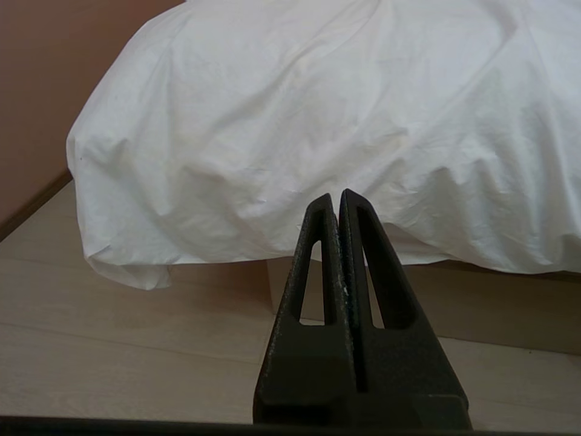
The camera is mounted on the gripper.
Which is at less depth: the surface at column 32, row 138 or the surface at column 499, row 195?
The surface at column 499, row 195.
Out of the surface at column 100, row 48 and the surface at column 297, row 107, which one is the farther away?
The surface at column 100, row 48.
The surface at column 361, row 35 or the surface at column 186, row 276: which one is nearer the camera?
The surface at column 361, row 35.
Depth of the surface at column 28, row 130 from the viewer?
Roughly 1273 mm.
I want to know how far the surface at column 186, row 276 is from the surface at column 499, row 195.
Roughly 796 mm.
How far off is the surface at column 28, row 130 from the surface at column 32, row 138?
Roughly 28 mm.
